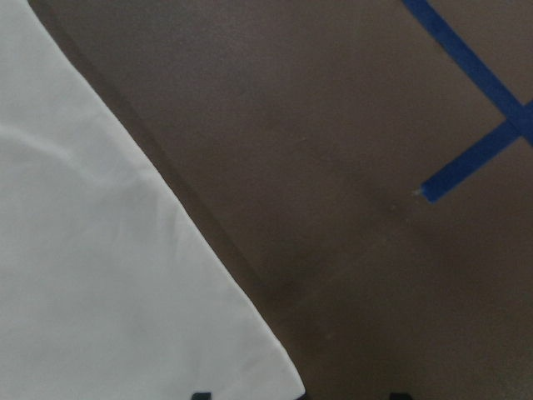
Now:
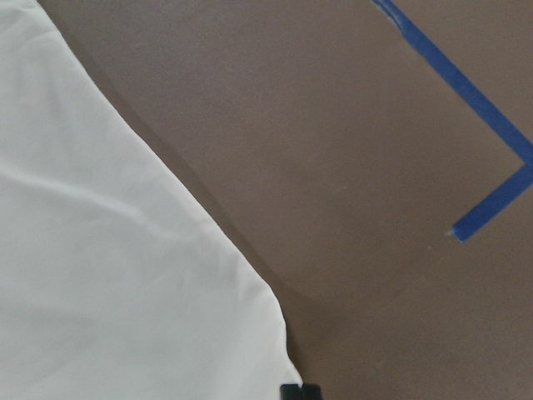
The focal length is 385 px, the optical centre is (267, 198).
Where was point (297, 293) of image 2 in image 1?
[243, 252]
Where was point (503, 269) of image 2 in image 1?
[475, 234]
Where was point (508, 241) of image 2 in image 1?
[483, 203]
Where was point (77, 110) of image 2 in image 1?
[14, 42]
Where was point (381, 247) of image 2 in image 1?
[340, 205]
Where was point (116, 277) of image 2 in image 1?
[41, 225]
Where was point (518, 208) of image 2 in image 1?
[496, 168]
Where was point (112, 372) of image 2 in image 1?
[29, 332]
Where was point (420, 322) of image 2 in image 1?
[379, 290]
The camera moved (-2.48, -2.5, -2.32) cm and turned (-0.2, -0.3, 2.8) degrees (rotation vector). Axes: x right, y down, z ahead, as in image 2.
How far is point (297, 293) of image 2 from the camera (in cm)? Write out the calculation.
Match in image 1: (243, 252)
Lens distortion: small
With the camera's turn undone = (243, 252) rotated by (0.2, 0.3, -2.8) degrees = (248, 252)
Shift in x = 248 - 297 = -49 px
Pixels from centre = 248 - 267 = -19 px
Depth = (focal length × move right - pixels from centre × move ahead) / shift = (385 × (-2.48) - (-19) × (-2.32)) / (-49) = (-954.8 - 44.08) / (-49) = -998.88 / (-49) = 20.4 cm
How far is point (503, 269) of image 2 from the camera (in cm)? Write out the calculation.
Match in image 1: (475, 234)
Lens distortion: small
With the camera's turn undone = (475, 234) rotated by (0.2, 0.3, -2.8) degrees = (479, 222)
Shift in y = 222 - 269 = -47 px
Pixels from centre = 222 - 198 = 24 px
Depth = (focal length × move down - pixels from centre × move ahead) / shift = (385 × (-2.5) - 24 × (-2.32)) / (-47) = (-962.5 - (-55.68)) / (-47) = -906.82 / (-47) = 19.3 cm
